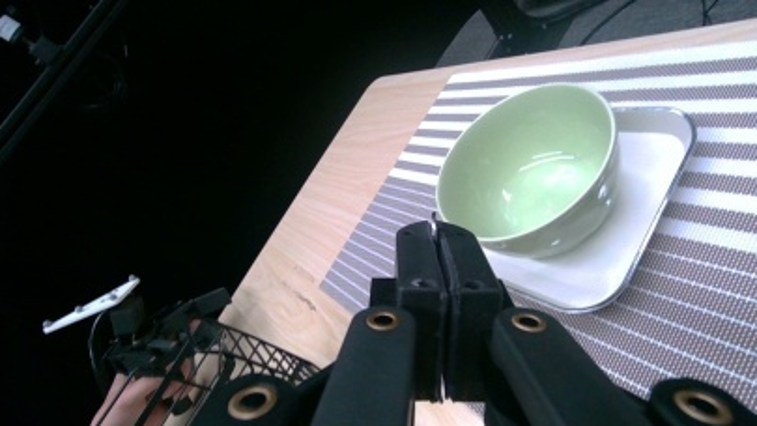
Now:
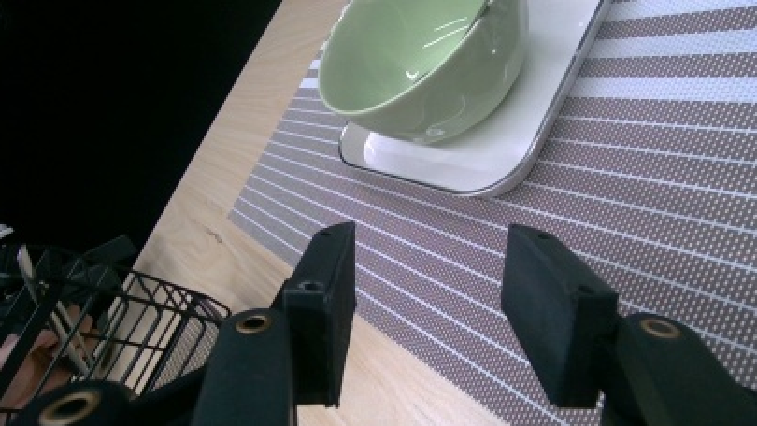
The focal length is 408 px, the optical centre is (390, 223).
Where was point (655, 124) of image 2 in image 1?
[735, 271]
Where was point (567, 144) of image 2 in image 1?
[654, 275]
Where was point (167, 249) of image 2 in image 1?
[256, 306]
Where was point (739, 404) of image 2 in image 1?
on the gripper
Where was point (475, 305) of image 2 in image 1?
hidden
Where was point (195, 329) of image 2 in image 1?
hidden
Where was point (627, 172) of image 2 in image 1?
[711, 309]
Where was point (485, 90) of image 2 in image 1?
[584, 226]
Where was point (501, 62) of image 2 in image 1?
[600, 206]
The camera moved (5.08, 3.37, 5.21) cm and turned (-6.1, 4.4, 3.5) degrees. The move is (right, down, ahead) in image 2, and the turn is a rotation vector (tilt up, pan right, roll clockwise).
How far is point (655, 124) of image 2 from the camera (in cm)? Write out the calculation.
Match in image 1: (735, 271)
Lens distortion: small
Corrected for the turn = (735, 271) rotated by (6.1, -4.4, -3.5) degrees = (684, 207)
Parallax in y = 207 − 124 = 83 px
Pixels from centre = 207 − 223 = -16 px
Depth = (focal length × move down − pixels from centre × move ahead) ÷ parallax = (408 × 3.37 − (-16) × 5.21) ÷ 83 = (1374.96 − (-83.36)) ÷ 83 = 1458.32 ÷ 83 = 17.6 cm
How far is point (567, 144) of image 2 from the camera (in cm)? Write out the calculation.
Match in image 1: (654, 275)
Lens distortion: small
Corrected for the turn = (654, 275) rotated by (6.1, -4.4, -3.5) degrees = (611, 216)
Parallax in y = 216 − 144 = 72 px
Pixels from centre = 216 − 223 = -7 px
Depth = (focal length × move down − pixels from centre × move ahead) ÷ parallax = (408 × 3.37 − (-7) × 5.21) ÷ 72 = (1374.96 − (-36.47)) ÷ 72 = 1411.43 ÷ 72 = 19.6 cm
